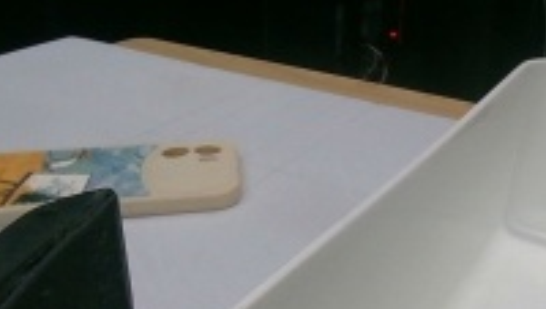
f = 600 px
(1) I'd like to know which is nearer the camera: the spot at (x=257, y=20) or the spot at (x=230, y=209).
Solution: The spot at (x=230, y=209)
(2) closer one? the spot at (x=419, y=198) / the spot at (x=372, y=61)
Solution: The spot at (x=419, y=198)
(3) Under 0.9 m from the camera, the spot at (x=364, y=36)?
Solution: No
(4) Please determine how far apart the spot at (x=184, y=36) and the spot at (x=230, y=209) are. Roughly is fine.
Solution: 1.4 m
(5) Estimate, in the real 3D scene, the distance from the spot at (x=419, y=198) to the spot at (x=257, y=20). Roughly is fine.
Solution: 1.5 m
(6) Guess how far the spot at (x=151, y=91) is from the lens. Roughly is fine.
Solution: 0.6 m
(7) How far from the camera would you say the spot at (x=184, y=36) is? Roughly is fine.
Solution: 1.7 m
